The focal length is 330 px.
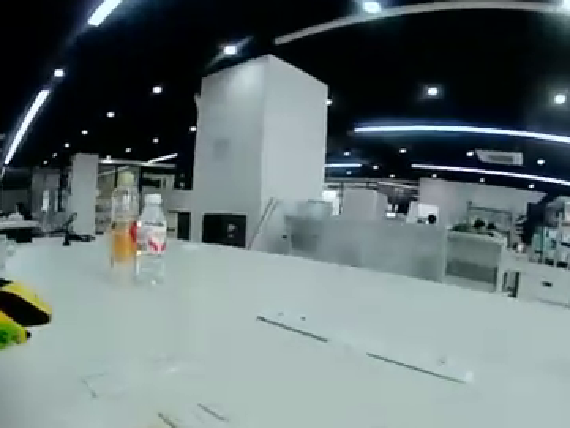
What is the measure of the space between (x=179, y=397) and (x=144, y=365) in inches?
2.65

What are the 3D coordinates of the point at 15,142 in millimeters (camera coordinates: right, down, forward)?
(-4546, -1513, 4285)

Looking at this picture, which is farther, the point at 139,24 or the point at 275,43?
the point at 275,43

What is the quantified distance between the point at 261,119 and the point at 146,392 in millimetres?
3105

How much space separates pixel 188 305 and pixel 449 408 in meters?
0.391

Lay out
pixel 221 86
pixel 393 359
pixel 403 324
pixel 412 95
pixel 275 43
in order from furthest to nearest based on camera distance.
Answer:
pixel 412 95 > pixel 221 86 > pixel 275 43 > pixel 403 324 > pixel 393 359

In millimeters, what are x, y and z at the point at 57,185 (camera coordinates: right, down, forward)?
(-4249, -743, 5263)

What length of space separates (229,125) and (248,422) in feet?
11.123

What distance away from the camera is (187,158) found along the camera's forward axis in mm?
4805

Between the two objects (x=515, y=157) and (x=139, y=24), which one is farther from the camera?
(x=515, y=157)

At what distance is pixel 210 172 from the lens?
3.480m

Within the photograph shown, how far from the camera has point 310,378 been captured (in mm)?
275

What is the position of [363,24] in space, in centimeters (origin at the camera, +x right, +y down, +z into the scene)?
(78.0, -189.0, 282.8)

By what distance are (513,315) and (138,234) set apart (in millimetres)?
789

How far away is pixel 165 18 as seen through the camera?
2.717 m

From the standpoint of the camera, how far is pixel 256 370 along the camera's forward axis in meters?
0.284

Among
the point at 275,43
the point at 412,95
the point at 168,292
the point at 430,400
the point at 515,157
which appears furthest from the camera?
the point at 515,157

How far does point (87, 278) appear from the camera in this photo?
1.960ft

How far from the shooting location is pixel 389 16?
2.463m

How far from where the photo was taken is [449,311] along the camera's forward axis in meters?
0.553

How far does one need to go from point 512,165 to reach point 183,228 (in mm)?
5798

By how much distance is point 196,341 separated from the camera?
13.41 inches

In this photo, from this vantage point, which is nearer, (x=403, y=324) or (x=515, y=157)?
(x=403, y=324)
